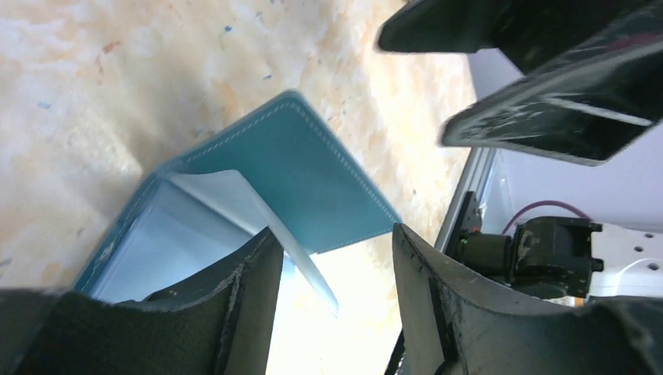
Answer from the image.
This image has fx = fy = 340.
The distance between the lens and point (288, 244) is 145 mm.
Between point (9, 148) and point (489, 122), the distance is 163 mm.
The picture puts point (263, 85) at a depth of 201 mm.
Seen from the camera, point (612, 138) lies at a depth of 136 mm.
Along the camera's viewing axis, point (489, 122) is 115 mm out.
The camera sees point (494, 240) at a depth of 425 mm.
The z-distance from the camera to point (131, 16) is 143 mm.
